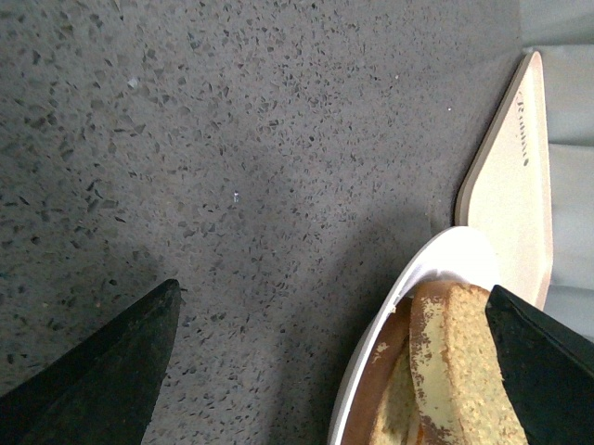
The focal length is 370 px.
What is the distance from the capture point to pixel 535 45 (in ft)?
1.31

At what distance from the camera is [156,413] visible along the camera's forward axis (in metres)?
0.11

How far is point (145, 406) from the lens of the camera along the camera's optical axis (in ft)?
0.28

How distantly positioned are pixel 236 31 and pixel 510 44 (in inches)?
14.14

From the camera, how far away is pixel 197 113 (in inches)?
4.47

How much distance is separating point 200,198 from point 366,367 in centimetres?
11.8

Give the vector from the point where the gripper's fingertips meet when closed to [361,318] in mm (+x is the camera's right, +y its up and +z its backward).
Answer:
(24, -29, -93)

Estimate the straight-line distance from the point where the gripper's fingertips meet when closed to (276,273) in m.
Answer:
0.05

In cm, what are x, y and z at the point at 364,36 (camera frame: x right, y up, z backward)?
(3.2, 9.2, -17.6)

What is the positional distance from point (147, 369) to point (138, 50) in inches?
3.22

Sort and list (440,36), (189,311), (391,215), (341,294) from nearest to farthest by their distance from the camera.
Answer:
(189,311) < (341,294) < (391,215) < (440,36)

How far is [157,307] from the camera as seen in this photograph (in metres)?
0.09

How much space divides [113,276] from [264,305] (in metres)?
0.06

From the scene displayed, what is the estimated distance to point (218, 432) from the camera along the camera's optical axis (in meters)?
0.13

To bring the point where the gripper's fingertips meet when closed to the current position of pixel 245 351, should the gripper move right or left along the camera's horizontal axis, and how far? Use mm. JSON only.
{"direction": "left", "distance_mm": 29}

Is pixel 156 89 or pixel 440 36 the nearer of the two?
pixel 156 89

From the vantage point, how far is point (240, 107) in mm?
126

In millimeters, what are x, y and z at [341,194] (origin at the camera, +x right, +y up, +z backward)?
(21, 16, -173)

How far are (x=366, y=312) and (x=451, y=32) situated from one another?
202 mm

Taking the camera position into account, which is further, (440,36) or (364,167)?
(440,36)

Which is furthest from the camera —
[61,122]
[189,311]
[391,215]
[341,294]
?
[391,215]

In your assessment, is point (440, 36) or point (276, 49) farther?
point (440, 36)

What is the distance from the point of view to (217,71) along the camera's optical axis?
118mm

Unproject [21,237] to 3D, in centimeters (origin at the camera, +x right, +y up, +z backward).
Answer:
(-6.3, -0.2, -8.4)

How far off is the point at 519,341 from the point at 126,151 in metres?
0.11

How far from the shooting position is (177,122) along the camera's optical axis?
0.11 metres

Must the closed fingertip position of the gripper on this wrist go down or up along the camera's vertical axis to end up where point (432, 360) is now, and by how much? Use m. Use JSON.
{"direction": "down", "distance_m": 0.041}
